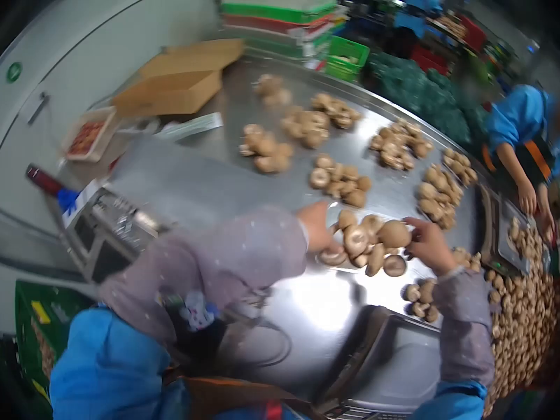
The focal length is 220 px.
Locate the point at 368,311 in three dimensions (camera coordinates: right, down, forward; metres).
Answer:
(0.223, 0.259, 0.470)

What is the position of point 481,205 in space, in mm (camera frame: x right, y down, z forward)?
(814, -14, 583)

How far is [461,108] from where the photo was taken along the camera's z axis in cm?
134.8

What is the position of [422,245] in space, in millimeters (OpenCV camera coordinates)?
(234, 60, 295)

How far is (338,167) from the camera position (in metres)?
0.571

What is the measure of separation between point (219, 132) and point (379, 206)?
561 mm

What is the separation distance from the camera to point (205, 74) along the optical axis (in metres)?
0.640

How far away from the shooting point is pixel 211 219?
39.5 cm

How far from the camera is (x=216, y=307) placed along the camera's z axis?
204 mm

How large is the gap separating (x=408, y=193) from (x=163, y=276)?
68.4cm

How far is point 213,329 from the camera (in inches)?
14.53

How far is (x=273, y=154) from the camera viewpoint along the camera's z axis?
22.58 inches

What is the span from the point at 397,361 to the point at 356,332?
0.138 metres

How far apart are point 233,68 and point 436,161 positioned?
962 mm

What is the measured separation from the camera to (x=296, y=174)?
0.606 metres

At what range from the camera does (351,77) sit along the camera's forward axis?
1.878 metres
